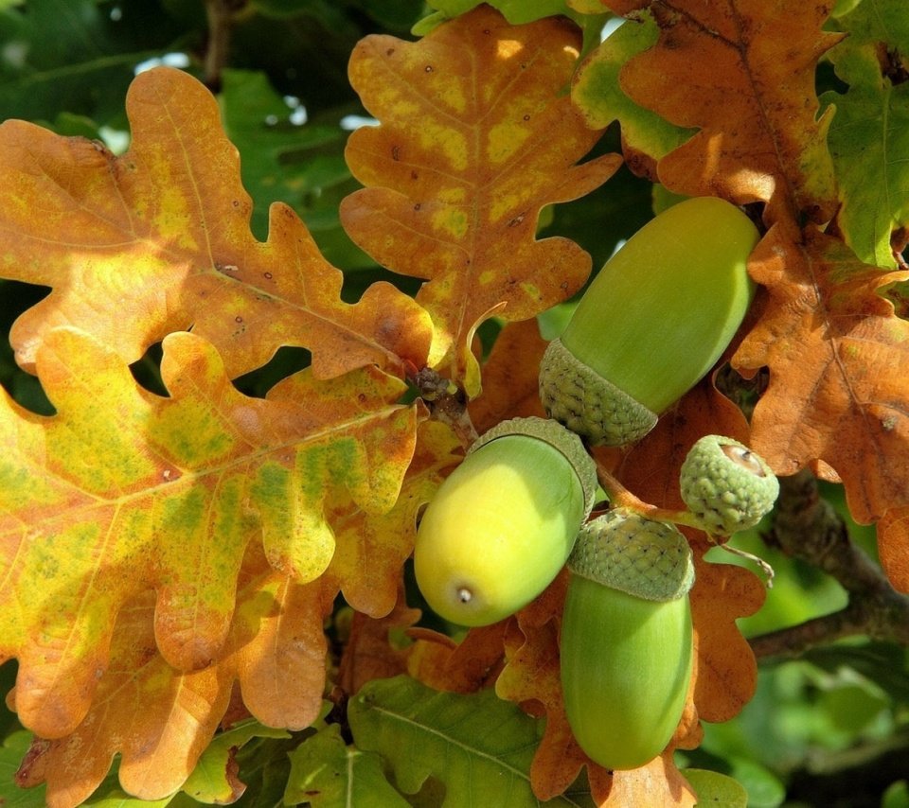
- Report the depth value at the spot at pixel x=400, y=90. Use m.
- 0.238 m
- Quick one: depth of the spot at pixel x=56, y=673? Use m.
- 0.208 m
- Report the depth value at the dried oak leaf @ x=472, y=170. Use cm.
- 23.5 cm
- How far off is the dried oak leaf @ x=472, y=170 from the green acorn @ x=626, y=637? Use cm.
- 6.7 cm
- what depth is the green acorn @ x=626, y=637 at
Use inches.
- 8.2 in
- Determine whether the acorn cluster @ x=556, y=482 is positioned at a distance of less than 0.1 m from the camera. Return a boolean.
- False
